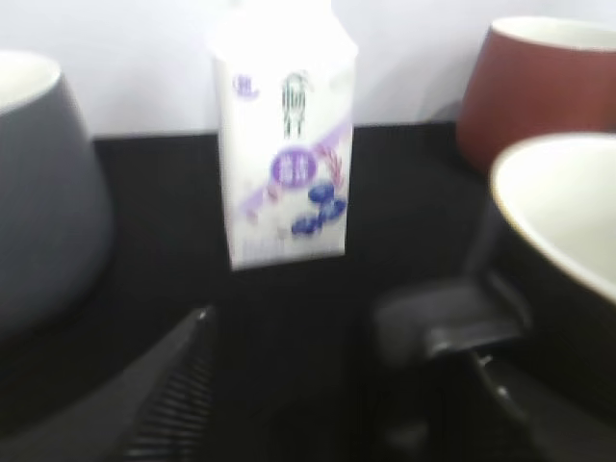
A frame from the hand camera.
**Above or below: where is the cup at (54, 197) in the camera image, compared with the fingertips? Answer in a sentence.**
In the camera image, the cup at (54, 197) is above the fingertips.

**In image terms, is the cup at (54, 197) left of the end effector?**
Yes

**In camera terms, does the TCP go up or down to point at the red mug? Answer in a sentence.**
In the gripper's camera frame, the direction toward the red mug is up.

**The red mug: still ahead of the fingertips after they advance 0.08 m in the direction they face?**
Yes

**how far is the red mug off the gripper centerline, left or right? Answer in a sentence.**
Centering the tool tip on the red mug calls for a sideways translation of 0.118 m to the right.

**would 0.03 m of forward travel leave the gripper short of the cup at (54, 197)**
Yes

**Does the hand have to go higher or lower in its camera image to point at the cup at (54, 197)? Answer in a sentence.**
Seen from the hand camera, aiming at the cup at (54, 197) calls for a shift up.

